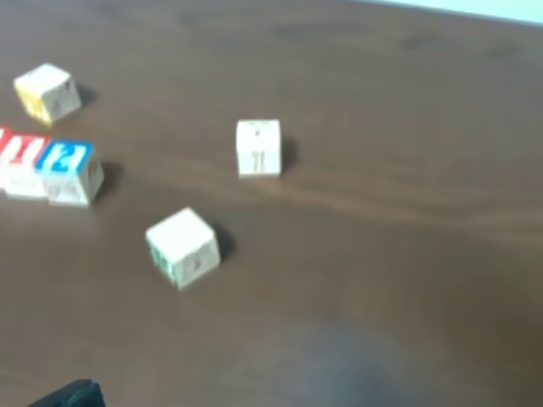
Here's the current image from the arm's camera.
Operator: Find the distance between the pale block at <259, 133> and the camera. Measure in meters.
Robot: 0.357 m.
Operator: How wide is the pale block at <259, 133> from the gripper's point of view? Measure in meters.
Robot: 0.030 m.
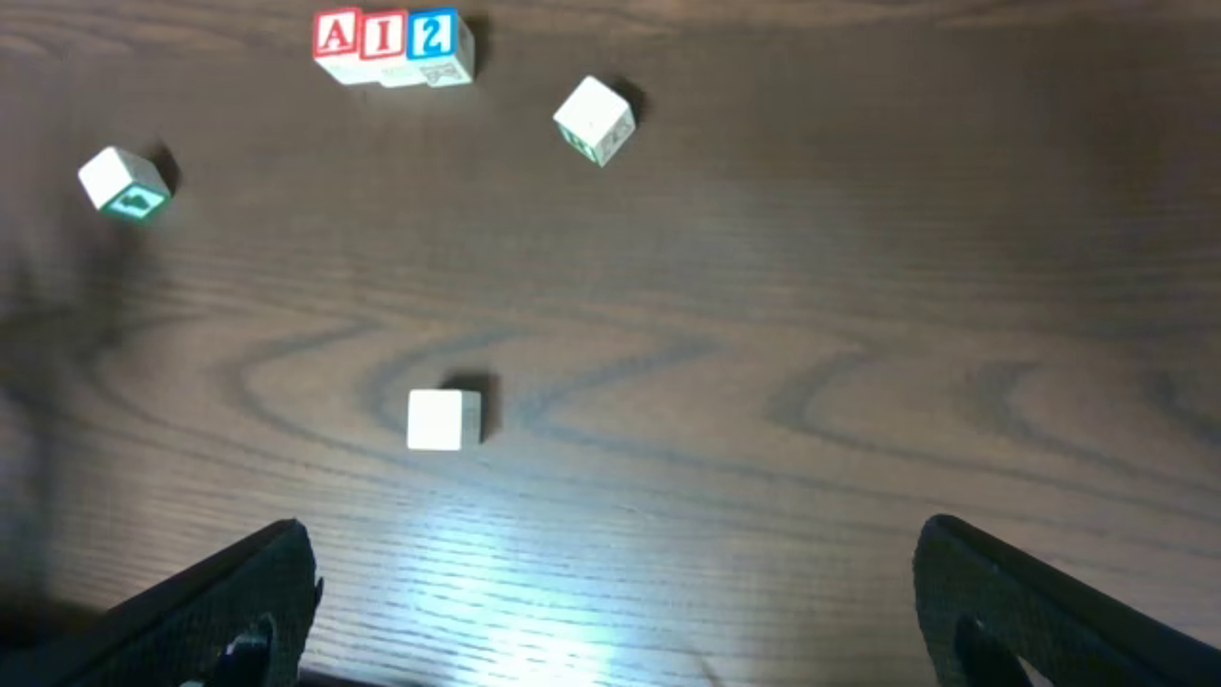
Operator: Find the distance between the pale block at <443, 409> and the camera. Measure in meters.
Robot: 0.319 m.
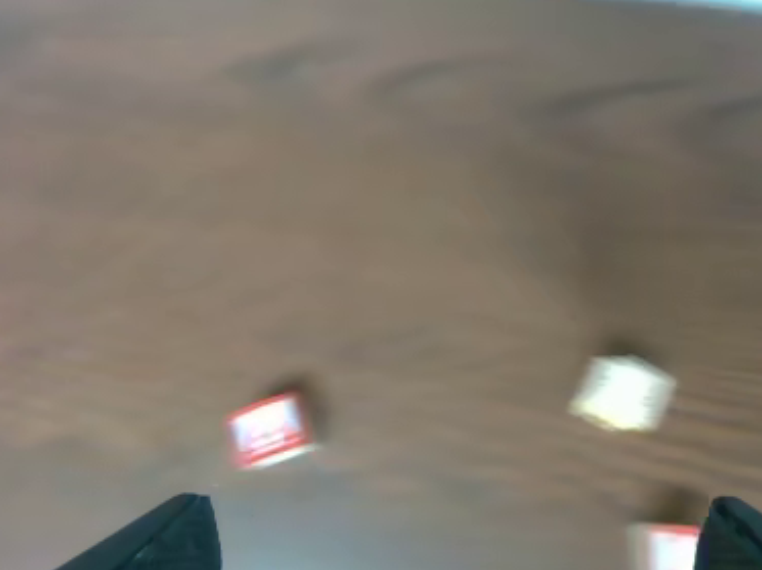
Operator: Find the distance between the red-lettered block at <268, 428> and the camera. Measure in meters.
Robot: 0.369 m.
